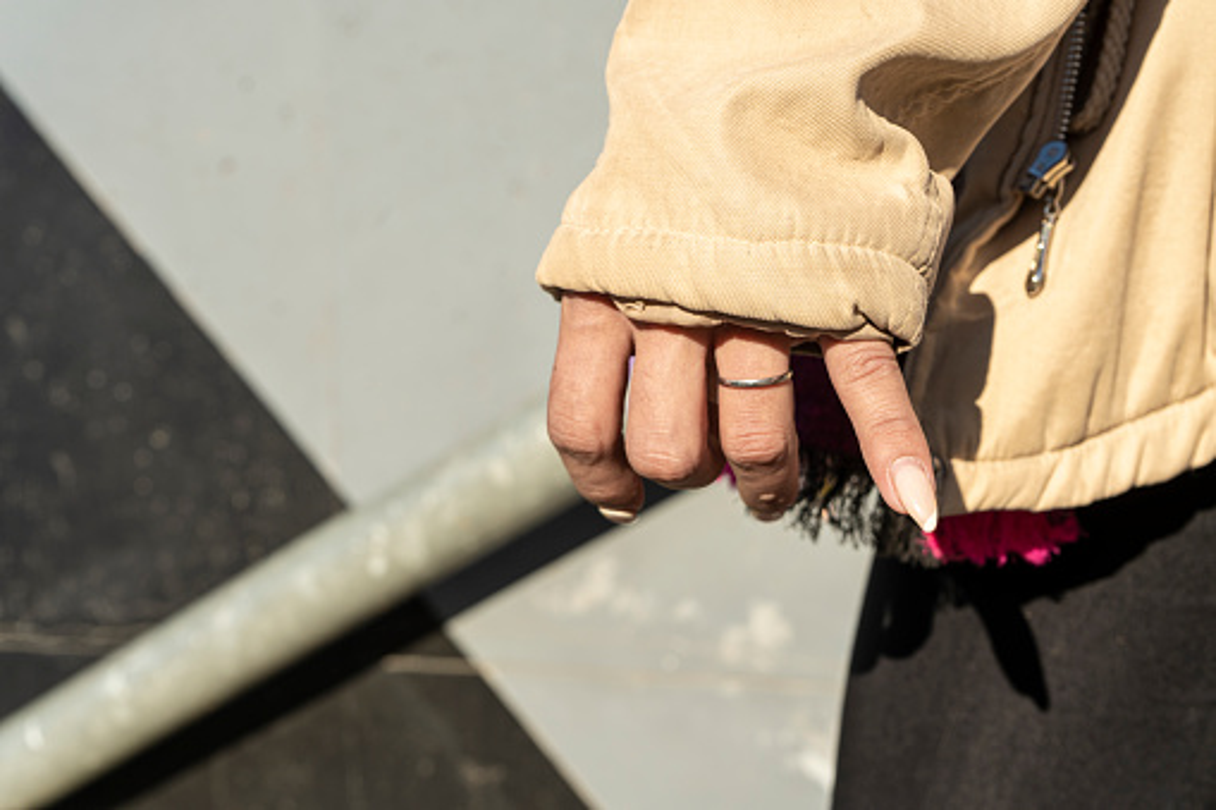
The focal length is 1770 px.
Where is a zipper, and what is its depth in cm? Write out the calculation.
Pixel: (1054, 161)
Edge pixels: (1030, 295), (1083, 10)
Apparent span = √((1083 − 1030)² + (295 − 10)²) = 290 px
Physical span ≈ 7.8 cm
Depth = focal length × physical span / apparent span = 1770 × 7.8 / 290 = 47.6 cm
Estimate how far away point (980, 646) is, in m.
0.59
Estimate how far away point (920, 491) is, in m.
0.40
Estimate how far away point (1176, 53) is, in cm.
47.5
